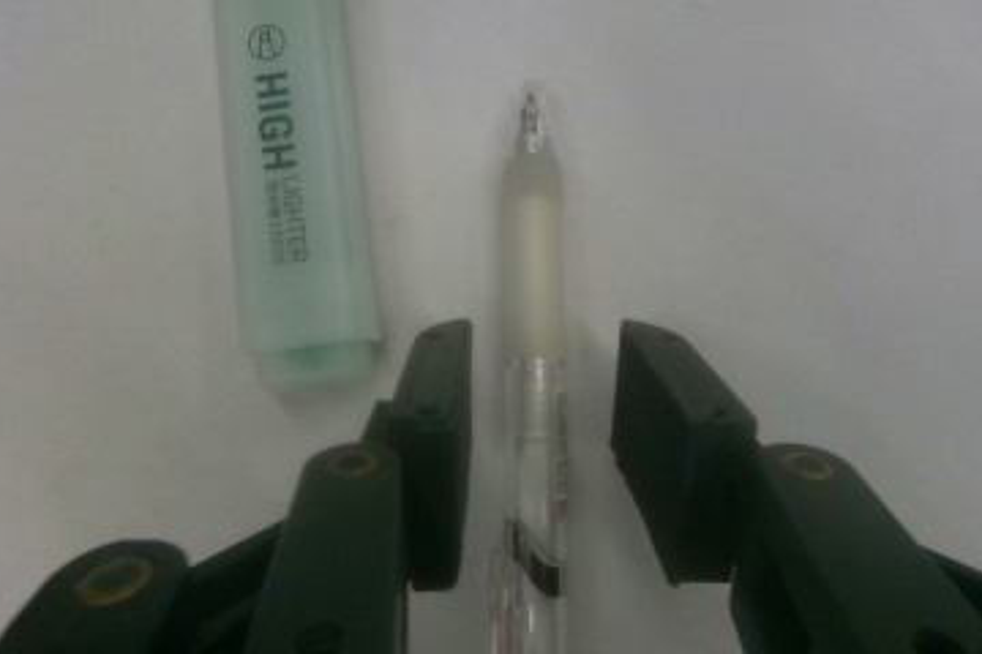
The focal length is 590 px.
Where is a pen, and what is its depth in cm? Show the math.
Position in the image: (533, 396)
Opposite edges: (506, 370), (566, 371)
Size in the image = √((566 − 506)² + (371 − 370)²) = 60 px
Real size ≈ 1.1 cm
Depth = focal length × real size / size in the image = 590 × 1.1 / 60 = 10.8 cm
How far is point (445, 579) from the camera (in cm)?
7.6
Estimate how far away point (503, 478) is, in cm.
11.5
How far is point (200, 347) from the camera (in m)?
0.118
